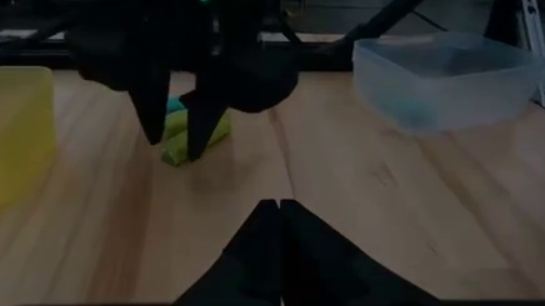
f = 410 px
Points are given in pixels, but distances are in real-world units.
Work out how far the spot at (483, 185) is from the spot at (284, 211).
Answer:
~12.5 inches
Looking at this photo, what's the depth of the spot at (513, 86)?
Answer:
~17.6 inches
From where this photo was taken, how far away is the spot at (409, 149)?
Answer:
~15.8 inches
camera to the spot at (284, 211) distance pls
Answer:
~3.8 inches
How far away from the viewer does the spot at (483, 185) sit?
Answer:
~14.1 inches
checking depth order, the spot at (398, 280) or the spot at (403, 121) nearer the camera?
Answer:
the spot at (398, 280)
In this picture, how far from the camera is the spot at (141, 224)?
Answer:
~11.3 inches
